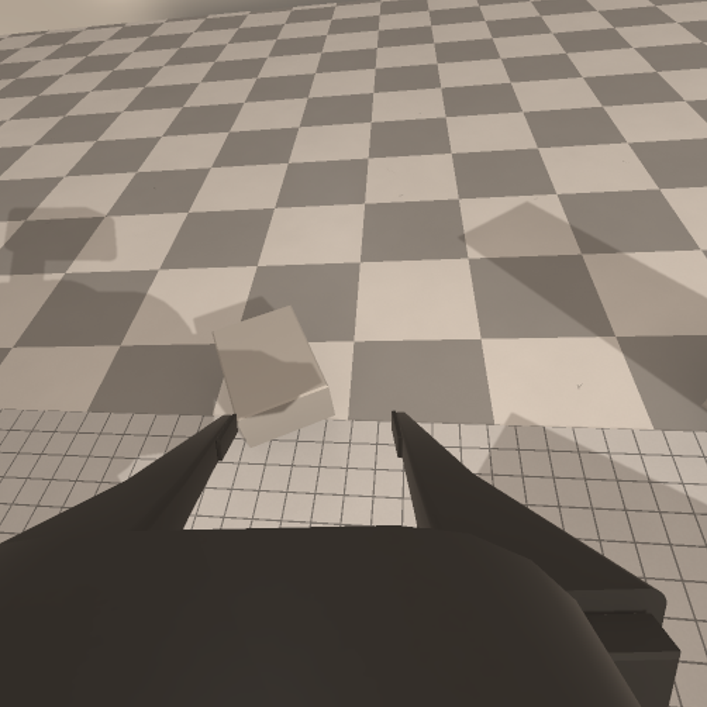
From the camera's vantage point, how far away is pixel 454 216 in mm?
266

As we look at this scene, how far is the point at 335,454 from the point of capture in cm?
17.3

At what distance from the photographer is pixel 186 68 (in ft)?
1.57

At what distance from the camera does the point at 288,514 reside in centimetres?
15.9

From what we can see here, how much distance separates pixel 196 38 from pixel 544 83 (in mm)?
411

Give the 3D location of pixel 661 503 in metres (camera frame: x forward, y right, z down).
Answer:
(0.150, 0.101, 0.049)

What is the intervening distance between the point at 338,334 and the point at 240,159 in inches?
7.70

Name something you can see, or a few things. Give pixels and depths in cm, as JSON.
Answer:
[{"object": "block", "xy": [272, 376], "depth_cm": 17.4}]

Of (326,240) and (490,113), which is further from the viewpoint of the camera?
(490,113)

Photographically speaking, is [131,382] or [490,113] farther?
[490,113]

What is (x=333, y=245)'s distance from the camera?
25.8cm

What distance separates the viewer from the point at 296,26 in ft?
1.78

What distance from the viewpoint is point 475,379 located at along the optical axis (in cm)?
19.0

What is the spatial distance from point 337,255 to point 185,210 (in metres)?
0.12

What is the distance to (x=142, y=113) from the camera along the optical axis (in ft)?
1.35

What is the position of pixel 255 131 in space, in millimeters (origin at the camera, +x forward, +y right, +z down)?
(365, -77, -175)

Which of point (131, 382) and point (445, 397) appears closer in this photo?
point (445, 397)
